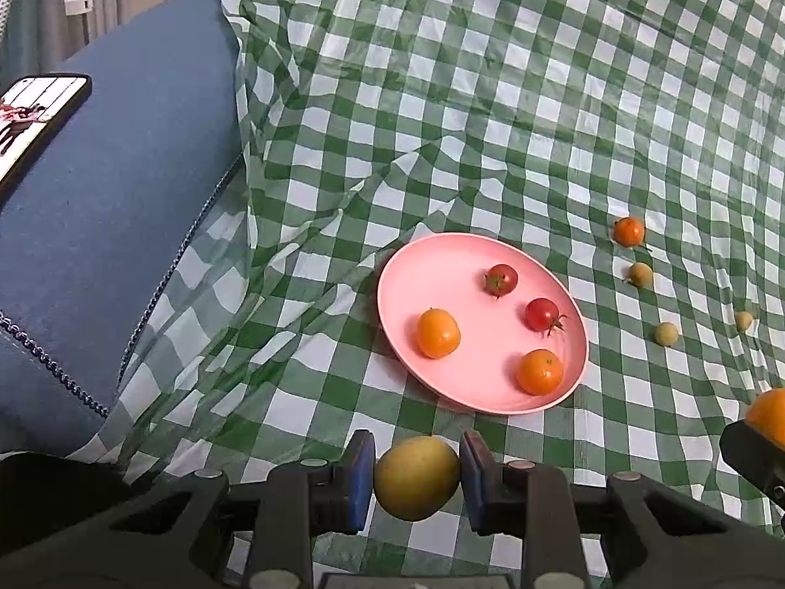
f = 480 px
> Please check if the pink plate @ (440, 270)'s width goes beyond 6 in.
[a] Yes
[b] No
a
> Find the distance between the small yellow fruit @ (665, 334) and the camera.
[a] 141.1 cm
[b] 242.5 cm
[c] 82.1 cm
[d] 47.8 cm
d
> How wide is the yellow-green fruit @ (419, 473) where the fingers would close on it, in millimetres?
25 mm
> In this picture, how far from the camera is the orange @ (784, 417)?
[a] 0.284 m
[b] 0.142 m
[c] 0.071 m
b
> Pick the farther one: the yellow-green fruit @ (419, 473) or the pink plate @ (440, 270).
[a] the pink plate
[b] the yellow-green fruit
a
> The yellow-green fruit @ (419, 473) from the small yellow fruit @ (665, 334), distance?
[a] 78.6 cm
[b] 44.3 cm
b
